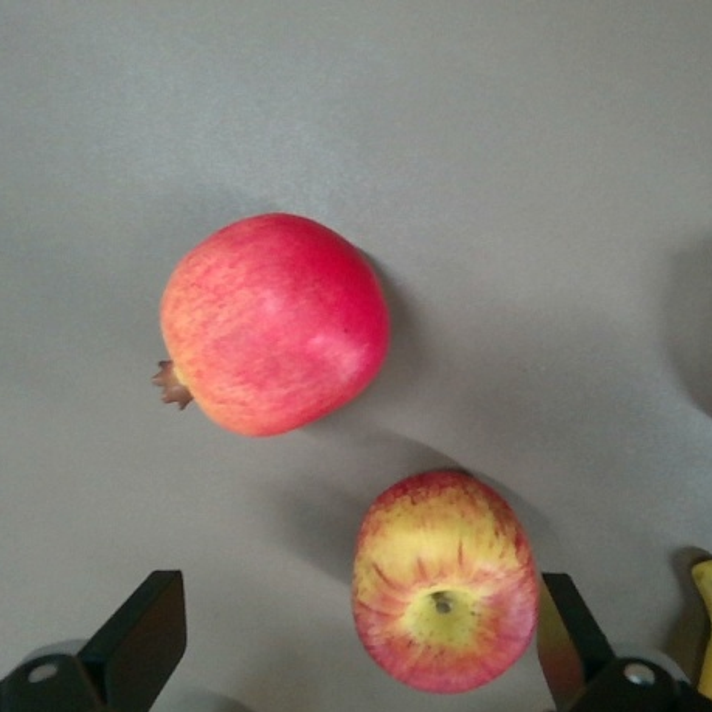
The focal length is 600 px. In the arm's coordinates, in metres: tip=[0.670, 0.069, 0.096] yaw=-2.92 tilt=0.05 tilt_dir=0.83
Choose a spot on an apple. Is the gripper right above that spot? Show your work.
Apple: at (442, 580)
Spot straight below the gripper: (374, 545)
Gap right in the image ≈ 0.024 m
Gap up in the image ≈ -0.009 m
Image right, in the arm's axes = (cos(yaw), sin(yaw)) = (cos(-2.92), sin(-2.92)) = (-0.976, -0.220)
Image up, in the arm's axes = (-sin(yaw), cos(yaw)) = (0.220, -0.976)
Move = gap right · image right + gap up · image up = 0.024 · (-0.976, -0.220) + (-0.009) · (0.220, -0.976) = (-0.025, 0.004) m
Target = tip + move = (0.670, 0.069) + (-0.025, 0.004) = (0.645, 0.073) m
Length of the move = √((-0.025)² + 0.004²) = 0.025 m
Lined up (within 0.02 m)? 0.025 ≥ 0.02, so no
